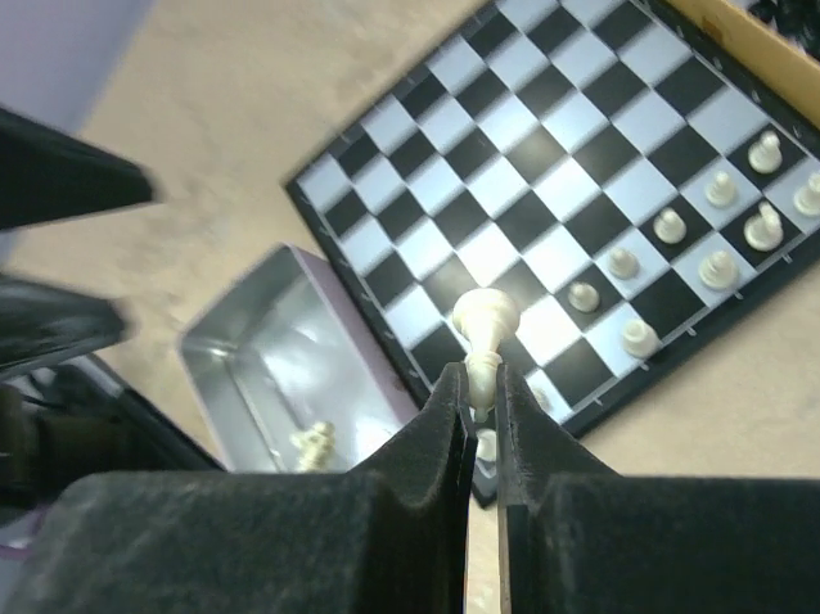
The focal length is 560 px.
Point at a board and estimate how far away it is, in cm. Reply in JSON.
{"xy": [564, 122], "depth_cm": 35.4}
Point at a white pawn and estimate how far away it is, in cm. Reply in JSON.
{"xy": [814, 193], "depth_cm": 29.0}
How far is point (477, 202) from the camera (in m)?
0.364
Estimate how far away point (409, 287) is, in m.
0.369
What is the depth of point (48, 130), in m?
0.173
